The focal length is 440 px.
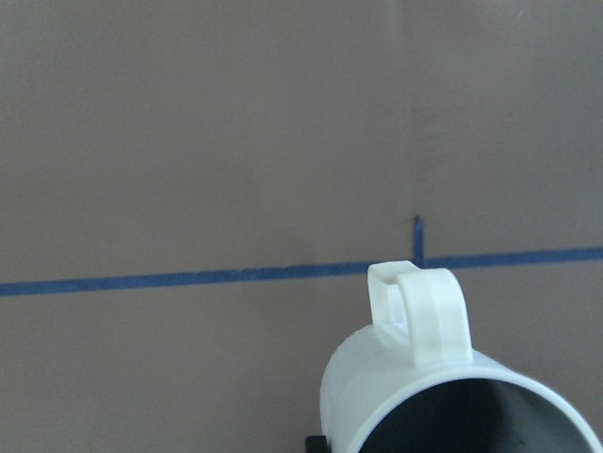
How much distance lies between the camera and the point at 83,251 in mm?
332

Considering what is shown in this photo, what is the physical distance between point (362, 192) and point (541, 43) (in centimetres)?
17.4

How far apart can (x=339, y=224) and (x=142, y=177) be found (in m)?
0.153

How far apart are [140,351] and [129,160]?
0.144 meters

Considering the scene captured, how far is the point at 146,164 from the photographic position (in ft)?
1.087

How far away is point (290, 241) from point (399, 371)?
199 millimetres

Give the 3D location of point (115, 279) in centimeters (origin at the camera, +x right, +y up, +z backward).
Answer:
(-14.1, -3.8, -33.2)

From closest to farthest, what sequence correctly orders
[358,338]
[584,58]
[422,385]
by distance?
[422,385] → [358,338] → [584,58]

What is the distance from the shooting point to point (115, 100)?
1.089ft

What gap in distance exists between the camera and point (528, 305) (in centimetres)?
32.7

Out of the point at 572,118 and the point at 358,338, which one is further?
the point at 572,118

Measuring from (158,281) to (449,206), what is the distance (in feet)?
0.742

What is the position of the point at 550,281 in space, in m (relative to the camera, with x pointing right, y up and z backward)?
(0.186, -0.039, -0.327)

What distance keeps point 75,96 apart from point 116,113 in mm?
34

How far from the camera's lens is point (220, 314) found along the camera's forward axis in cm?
33.1

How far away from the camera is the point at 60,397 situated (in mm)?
332

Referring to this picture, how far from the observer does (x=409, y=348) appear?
14.8 cm

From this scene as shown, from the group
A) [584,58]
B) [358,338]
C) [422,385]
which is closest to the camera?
[422,385]

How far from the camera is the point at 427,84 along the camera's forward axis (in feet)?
1.077

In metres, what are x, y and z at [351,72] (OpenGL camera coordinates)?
(0.037, 0.118, -0.329)

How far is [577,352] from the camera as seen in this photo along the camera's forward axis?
0.326 meters

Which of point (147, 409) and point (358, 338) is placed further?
point (147, 409)
